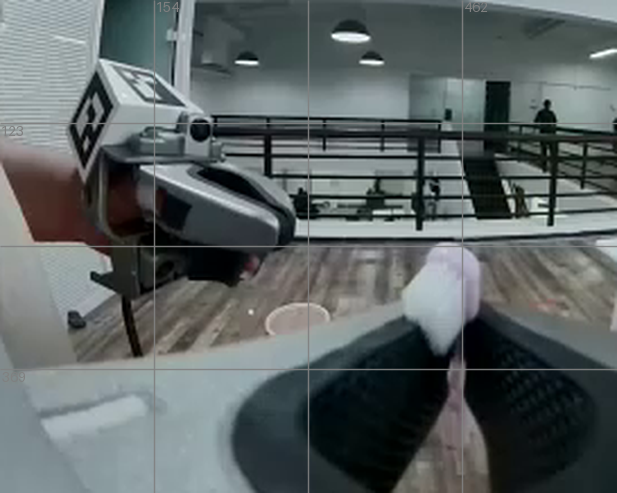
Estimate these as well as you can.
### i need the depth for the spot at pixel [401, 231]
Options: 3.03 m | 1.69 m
3.03 m

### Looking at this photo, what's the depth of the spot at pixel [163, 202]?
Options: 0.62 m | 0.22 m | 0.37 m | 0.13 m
0.22 m

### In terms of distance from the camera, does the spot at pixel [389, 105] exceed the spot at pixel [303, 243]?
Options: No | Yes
Yes

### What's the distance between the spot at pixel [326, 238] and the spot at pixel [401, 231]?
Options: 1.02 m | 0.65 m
0.65 m

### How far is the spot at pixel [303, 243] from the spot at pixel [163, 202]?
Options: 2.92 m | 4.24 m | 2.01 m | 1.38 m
2.92 m

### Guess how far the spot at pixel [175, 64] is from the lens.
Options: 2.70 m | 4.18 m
2.70 m

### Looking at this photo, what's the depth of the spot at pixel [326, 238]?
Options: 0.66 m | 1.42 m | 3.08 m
3.08 m

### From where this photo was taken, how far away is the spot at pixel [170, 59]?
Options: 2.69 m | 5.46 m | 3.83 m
2.69 m

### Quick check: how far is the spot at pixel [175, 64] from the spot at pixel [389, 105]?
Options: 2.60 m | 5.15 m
5.15 m

